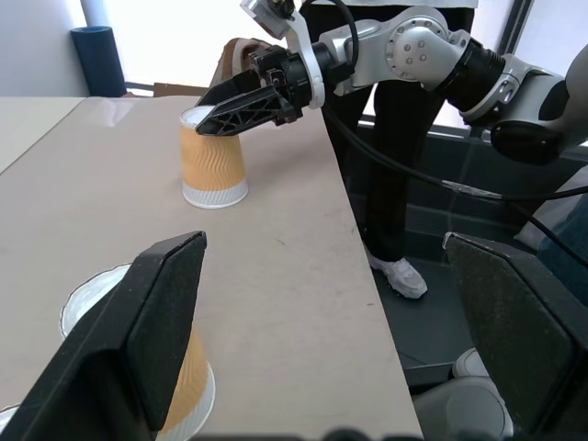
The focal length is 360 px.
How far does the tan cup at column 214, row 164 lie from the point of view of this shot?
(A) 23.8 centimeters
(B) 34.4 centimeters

B

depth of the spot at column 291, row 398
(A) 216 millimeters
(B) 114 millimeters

A

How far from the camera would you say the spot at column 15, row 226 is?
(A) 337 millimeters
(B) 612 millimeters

A

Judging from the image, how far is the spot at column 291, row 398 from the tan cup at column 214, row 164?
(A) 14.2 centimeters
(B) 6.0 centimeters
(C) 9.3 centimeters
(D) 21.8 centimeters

D

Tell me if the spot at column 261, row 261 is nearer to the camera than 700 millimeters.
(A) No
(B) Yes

B

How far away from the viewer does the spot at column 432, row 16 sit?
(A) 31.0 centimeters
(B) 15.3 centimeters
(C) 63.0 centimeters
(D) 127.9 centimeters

A

